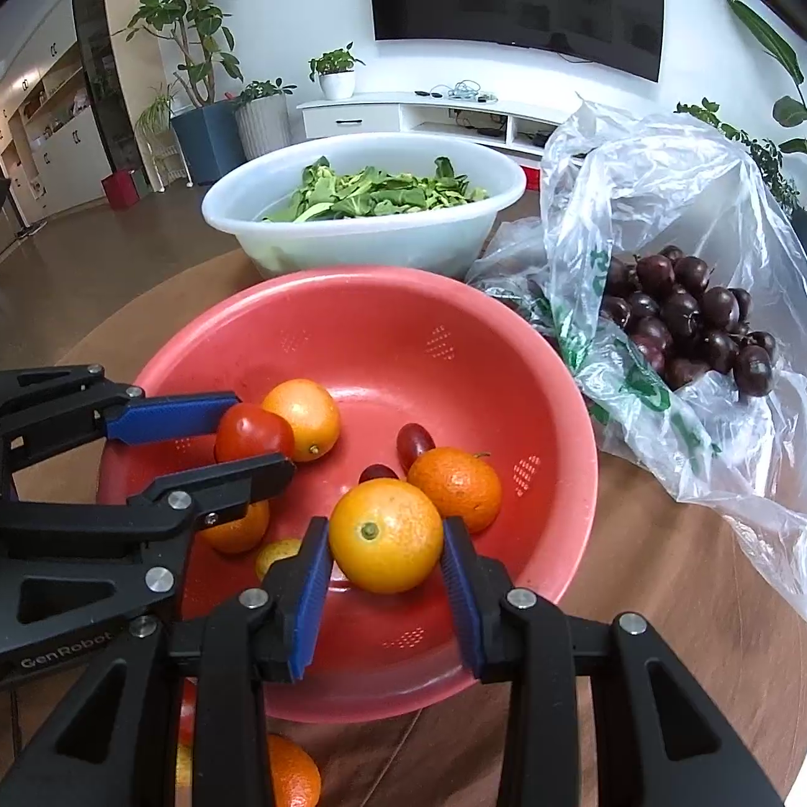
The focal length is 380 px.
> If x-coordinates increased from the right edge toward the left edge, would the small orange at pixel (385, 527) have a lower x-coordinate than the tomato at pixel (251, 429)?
yes
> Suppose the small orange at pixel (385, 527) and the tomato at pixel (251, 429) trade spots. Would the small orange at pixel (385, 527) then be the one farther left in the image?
yes
